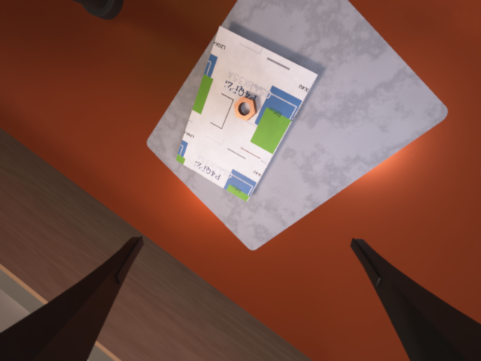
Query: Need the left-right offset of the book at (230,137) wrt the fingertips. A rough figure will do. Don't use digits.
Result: left by two centimetres
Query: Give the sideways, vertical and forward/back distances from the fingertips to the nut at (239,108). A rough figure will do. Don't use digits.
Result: left by one centimetre; up by three centimetres; forward by twenty-eight centimetres
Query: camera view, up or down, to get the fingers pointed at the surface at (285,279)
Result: down
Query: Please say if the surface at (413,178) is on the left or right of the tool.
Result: right
